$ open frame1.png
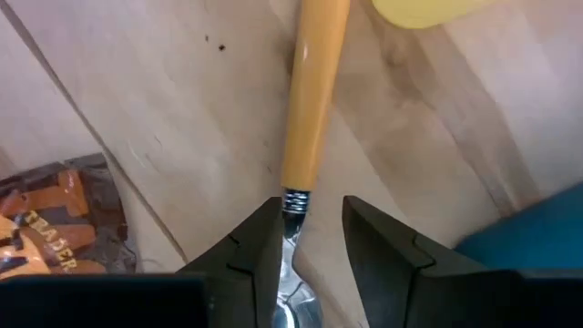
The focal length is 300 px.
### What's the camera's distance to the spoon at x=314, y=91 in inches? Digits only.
4.3

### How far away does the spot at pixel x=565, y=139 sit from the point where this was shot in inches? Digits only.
5.1

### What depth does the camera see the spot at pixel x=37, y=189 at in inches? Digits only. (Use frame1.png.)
4.4

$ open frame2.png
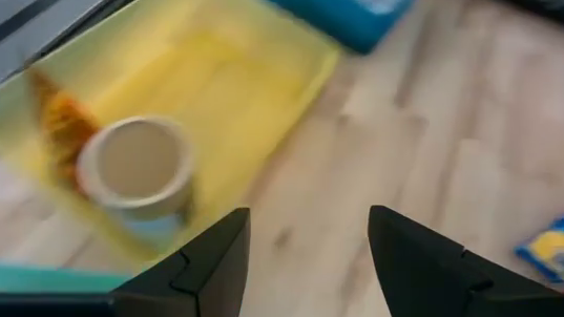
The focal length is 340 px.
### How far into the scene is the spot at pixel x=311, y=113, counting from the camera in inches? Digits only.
14.3

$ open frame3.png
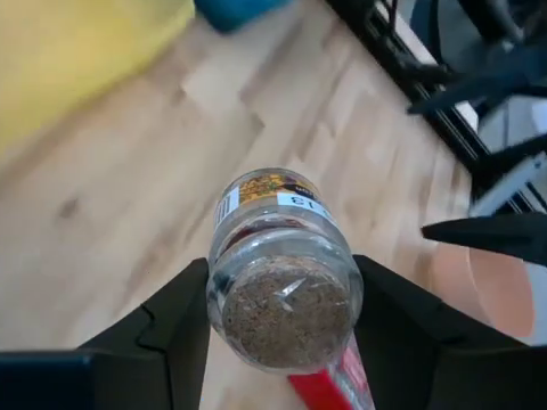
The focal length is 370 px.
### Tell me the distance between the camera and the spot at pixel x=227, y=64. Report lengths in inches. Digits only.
15.1

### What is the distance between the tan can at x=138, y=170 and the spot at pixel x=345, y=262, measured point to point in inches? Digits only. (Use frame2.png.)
7.4

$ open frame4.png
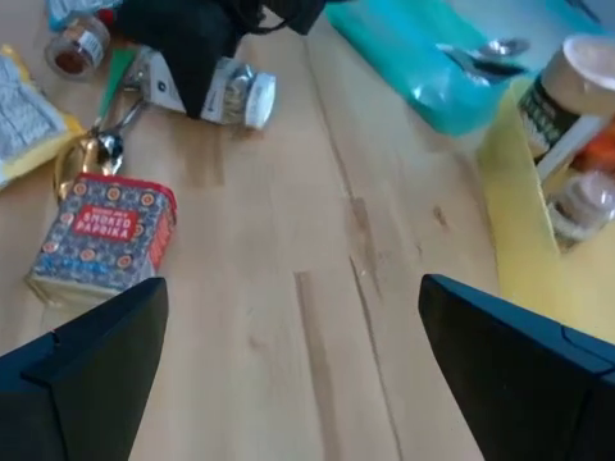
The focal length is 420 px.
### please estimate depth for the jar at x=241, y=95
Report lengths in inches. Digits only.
12.9

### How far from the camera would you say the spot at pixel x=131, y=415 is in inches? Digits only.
3.2

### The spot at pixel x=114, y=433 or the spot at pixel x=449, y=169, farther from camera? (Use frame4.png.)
spot at pixel x=449, y=169

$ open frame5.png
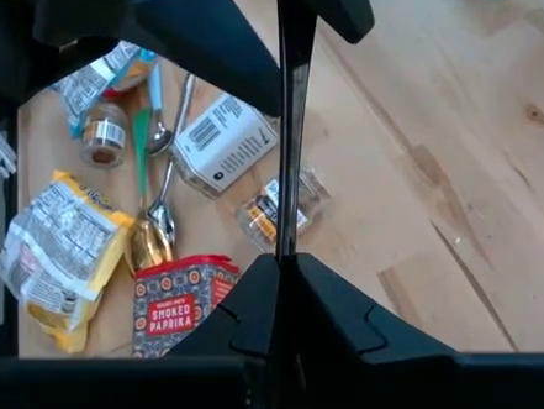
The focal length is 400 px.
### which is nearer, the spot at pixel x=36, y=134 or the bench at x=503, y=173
bench at x=503, y=173

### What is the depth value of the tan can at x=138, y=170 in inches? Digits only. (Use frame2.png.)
7.4

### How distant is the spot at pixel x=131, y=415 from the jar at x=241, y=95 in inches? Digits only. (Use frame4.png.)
11.3

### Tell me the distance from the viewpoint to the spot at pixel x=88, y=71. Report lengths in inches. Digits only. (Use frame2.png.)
13.4

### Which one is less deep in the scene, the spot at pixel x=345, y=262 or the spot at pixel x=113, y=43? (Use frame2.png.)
spot at pixel x=345, y=262

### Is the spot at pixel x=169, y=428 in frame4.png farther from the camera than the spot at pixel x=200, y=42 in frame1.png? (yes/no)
Yes.

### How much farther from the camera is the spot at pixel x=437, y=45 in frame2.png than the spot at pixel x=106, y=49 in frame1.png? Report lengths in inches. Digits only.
13.0

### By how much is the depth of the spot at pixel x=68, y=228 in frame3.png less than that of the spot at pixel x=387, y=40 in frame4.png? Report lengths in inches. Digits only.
7.1

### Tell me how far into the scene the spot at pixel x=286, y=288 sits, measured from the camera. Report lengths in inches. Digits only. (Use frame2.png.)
10.8

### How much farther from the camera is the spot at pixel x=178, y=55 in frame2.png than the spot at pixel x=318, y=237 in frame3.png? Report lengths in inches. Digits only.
11.4

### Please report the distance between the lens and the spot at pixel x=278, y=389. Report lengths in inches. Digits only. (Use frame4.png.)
10.0

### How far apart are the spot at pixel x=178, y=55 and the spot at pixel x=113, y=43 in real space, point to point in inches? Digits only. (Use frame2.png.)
2.6

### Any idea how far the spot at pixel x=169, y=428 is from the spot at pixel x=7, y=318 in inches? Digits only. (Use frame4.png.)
4.9

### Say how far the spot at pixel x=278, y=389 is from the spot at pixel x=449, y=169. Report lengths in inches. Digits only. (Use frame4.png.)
9.6

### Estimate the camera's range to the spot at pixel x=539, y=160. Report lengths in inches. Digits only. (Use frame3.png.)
23.9

